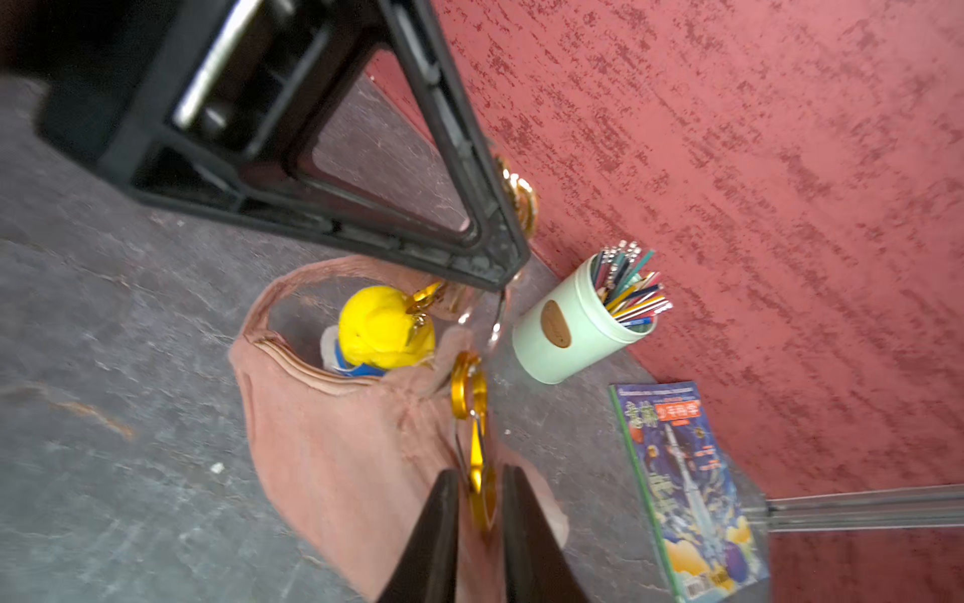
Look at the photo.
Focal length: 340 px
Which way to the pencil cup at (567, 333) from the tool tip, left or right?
Right
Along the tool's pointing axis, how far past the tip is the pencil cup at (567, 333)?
Roughly 11.0 in
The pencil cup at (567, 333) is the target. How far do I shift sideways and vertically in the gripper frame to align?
4.2 in right, 5.1 in down
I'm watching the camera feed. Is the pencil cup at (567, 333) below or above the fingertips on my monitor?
Above
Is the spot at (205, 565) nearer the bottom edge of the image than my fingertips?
Yes
